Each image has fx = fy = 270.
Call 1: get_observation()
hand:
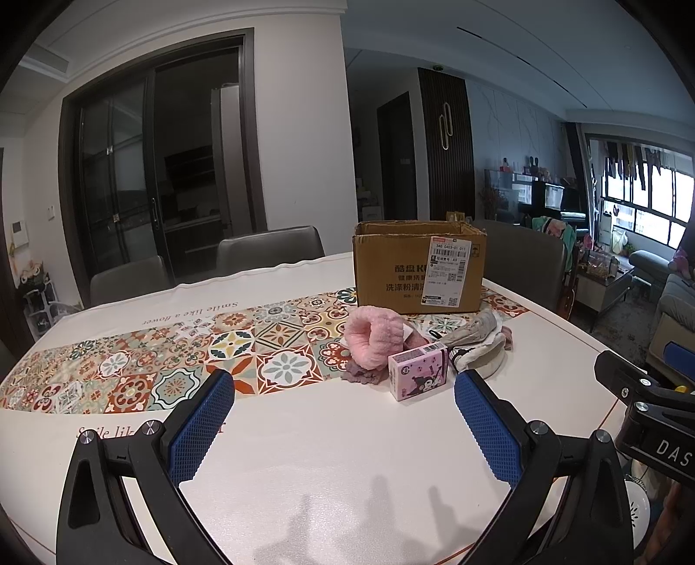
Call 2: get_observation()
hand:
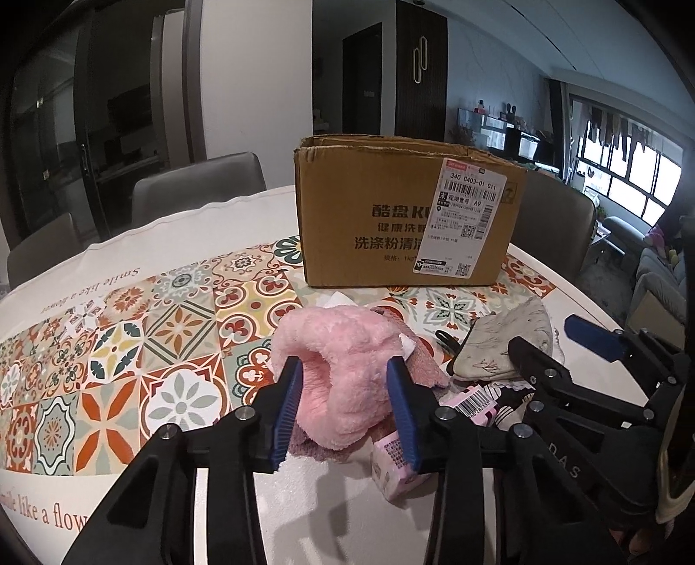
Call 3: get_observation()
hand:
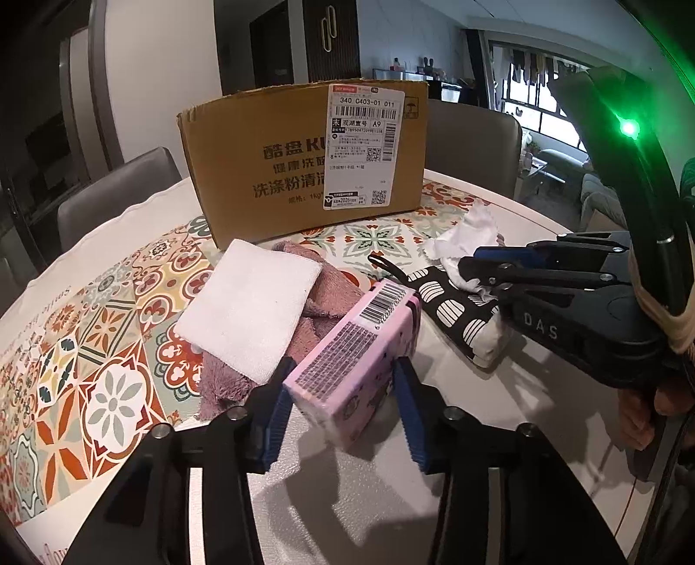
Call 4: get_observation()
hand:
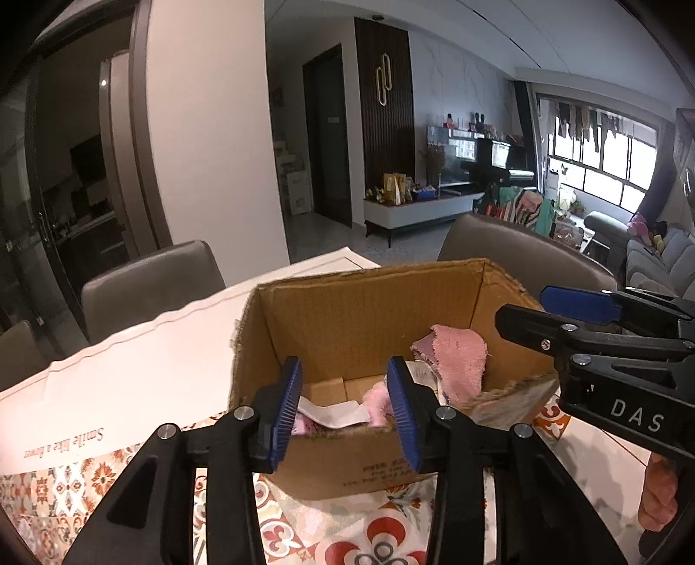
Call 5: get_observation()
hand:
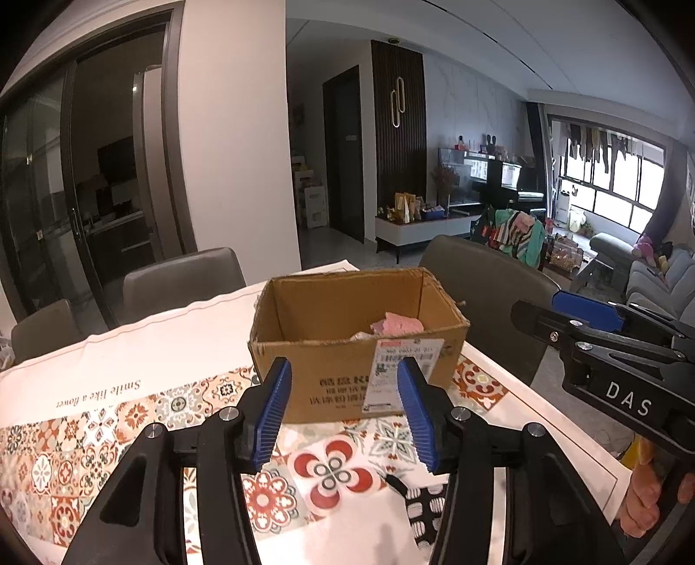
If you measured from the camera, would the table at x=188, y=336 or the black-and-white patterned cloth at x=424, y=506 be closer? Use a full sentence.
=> From the camera's viewpoint, the closer of the table at x=188, y=336 and the black-and-white patterned cloth at x=424, y=506 is the black-and-white patterned cloth.
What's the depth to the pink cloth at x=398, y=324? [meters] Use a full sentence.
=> In camera coordinates, the pink cloth at x=398, y=324 has a depth of 0.387 m.
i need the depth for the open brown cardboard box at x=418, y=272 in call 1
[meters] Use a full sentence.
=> The z-distance from the camera to the open brown cardboard box at x=418, y=272 in call 1 is 0.445 m.
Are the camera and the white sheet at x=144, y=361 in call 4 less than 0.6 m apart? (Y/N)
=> Y
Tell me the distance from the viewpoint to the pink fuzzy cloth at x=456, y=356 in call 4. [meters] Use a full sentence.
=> The range from the camera to the pink fuzzy cloth at x=456, y=356 in call 4 is 0.240 m.
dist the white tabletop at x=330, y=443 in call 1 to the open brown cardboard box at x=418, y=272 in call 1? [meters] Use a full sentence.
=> From the white tabletop at x=330, y=443 in call 1 to the open brown cardboard box at x=418, y=272 in call 1 it is 0.310 m.
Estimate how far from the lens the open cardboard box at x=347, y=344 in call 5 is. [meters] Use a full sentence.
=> The camera's distance to the open cardboard box at x=347, y=344 in call 5 comes out to 0.256 m.
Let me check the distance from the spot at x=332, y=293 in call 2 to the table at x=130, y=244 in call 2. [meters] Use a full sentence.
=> The table at x=130, y=244 in call 2 lies at a distance from the spot at x=332, y=293 in call 2 of about 0.469 m.
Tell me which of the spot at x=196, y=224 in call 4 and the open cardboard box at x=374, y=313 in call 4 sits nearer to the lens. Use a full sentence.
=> Comparing how far the spot at x=196, y=224 in call 4 and the open cardboard box at x=374, y=313 in call 4 are from the camera, the nearer is the open cardboard box at x=374, y=313 in call 4.
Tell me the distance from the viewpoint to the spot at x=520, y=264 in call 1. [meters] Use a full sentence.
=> The depth at the spot at x=520, y=264 in call 1 is 0.579 m.
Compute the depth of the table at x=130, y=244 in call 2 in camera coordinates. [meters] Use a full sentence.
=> Seen from the camera, the table at x=130, y=244 in call 2 lies at a depth of 0.423 m.
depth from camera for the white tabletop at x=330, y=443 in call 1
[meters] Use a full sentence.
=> The camera is separated from the white tabletop at x=330, y=443 in call 1 by 0.250 m.
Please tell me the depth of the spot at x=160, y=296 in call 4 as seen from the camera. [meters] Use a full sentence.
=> The camera's distance to the spot at x=160, y=296 in call 4 comes out to 0.472 m.
